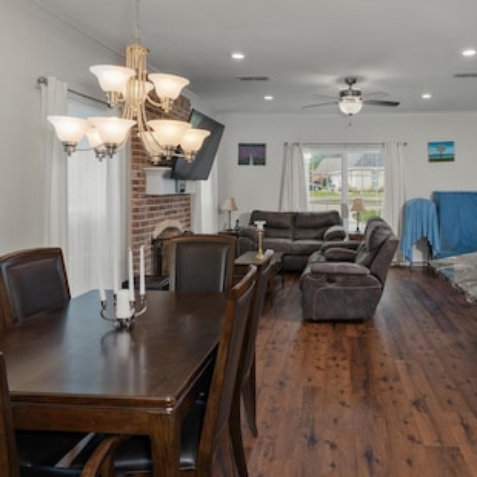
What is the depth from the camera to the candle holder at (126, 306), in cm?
203.1
